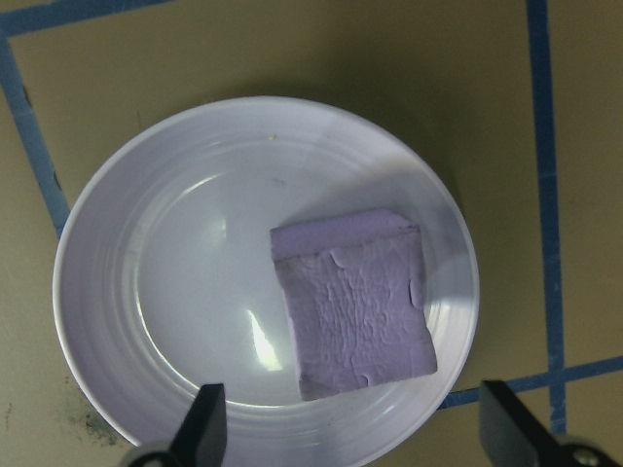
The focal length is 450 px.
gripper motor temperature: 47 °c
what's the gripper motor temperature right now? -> the gripper motor is at 47 °c.
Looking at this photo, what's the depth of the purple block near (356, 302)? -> 175 millimetres
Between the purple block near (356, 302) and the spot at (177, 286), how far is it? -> 100 millimetres
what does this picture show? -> a wrinkled, purplish square item sits on a shiny pale round dish, on a tan surface marked with blue tape, with dark gripper fingers at the bottom edge.
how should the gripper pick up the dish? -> gently by the rim, keeping it level
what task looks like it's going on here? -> the robot seems to be picking up something from a dish or placing it there.
